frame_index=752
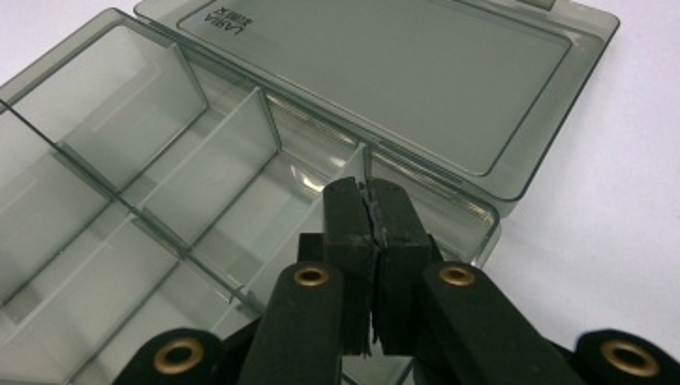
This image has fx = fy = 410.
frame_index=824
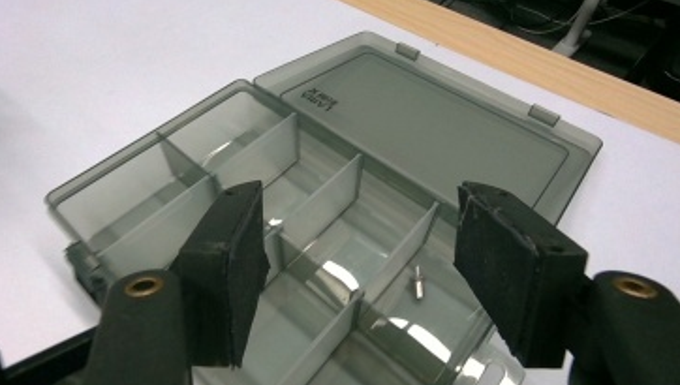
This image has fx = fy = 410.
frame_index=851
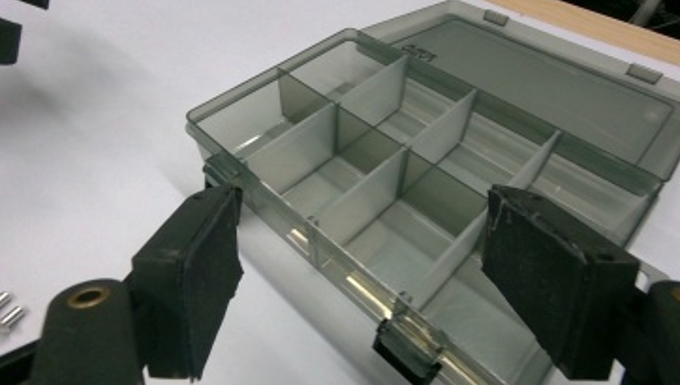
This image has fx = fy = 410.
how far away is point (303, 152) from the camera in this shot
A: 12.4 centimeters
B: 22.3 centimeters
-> B
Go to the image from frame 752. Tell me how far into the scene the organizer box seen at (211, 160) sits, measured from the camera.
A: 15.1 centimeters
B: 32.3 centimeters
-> A
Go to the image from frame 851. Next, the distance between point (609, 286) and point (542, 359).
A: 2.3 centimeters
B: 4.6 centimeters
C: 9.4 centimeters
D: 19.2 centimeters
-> C
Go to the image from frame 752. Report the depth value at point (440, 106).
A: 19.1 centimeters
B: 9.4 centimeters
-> A
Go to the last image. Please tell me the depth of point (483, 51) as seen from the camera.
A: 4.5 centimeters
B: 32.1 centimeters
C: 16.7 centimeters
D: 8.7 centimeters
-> B
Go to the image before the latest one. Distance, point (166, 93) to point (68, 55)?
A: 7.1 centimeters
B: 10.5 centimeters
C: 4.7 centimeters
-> B
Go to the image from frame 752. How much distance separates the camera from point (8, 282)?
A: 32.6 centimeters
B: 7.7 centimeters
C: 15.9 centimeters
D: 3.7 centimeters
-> C
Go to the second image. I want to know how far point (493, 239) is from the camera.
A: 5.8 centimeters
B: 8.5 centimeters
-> B
